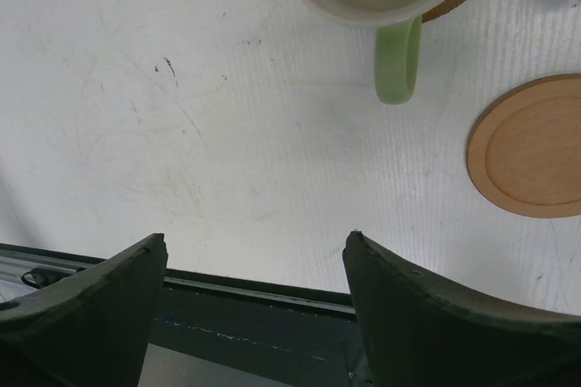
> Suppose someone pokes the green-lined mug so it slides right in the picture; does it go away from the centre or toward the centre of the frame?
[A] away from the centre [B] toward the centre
A
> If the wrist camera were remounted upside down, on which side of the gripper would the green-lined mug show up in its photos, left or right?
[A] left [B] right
A
